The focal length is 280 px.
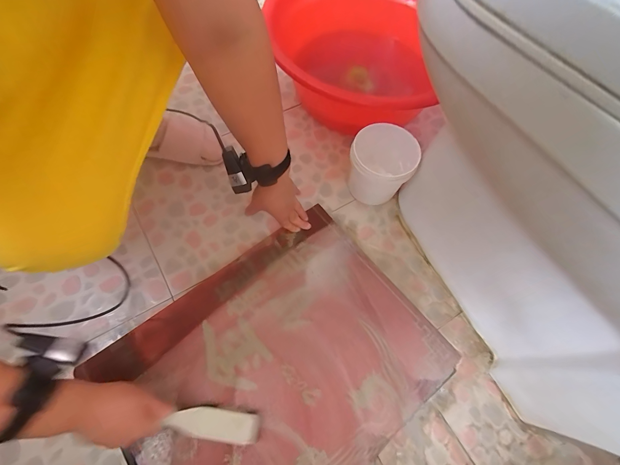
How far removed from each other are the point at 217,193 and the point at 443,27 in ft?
1.602

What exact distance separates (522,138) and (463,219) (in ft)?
0.765

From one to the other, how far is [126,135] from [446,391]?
59.5 centimetres

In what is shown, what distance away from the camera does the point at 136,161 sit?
31.9 centimetres

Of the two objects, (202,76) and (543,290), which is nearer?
(202,76)

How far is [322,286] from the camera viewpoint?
54.0 cm

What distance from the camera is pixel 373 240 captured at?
1.940 ft

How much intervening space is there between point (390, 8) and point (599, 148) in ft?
2.187

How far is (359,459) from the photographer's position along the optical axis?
0.438m

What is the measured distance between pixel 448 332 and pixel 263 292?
13.69 inches

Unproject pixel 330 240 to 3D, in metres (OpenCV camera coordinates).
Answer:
(0.042, 0.017, 0.581)

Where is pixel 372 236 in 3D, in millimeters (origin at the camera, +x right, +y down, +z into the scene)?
(130, 8, 597)

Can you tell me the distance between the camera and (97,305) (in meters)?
0.511

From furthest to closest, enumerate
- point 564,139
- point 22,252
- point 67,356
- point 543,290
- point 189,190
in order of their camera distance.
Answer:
1. point 189,190
2. point 543,290
3. point 67,356
4. point 22,252
5. point 564,139

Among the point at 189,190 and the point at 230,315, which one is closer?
the point at 230,315

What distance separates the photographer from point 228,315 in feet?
1.660

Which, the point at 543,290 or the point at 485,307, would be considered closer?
the point at 543,290

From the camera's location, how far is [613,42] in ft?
0.619

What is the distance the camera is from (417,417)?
1.534 ft

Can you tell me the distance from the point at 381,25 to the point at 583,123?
0.660 metres

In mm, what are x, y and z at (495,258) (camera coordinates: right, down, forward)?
(289, 40, 444)

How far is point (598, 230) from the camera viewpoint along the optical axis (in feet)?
0.816

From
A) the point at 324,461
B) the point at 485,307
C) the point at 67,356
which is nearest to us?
the point at 67,356
